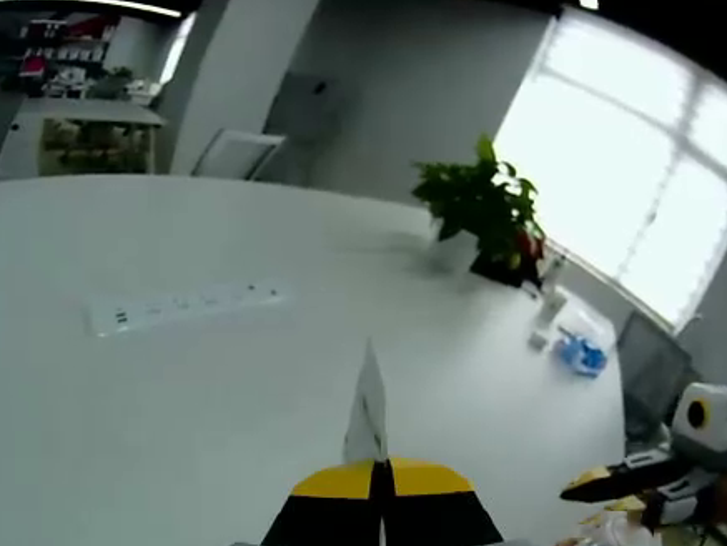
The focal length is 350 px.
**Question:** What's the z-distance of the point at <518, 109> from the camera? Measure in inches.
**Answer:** Roughly 78.9 inches.

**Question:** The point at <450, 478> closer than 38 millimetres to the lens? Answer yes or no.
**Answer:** No.

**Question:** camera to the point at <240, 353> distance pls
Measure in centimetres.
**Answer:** That's 36.9 centimetres.

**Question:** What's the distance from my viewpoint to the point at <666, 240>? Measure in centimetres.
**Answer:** 157.2 centimetres or so.

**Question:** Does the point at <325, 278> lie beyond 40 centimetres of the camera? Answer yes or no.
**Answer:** Yes.

